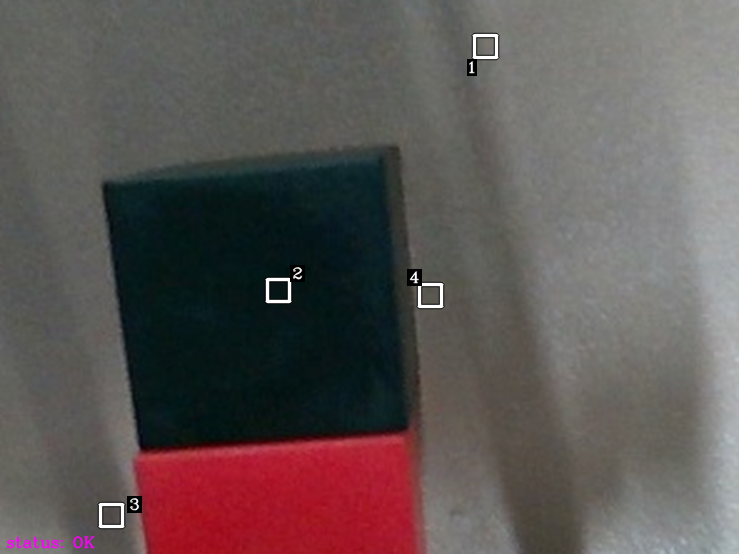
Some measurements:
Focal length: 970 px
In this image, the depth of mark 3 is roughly sixteen centimetres.
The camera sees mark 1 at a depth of fifteen centimetres.
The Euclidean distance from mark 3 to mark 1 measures ten centimetres.
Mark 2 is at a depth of twelve centimetres.
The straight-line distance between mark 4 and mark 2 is four centimetres.
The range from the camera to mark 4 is fifteen centimetres.
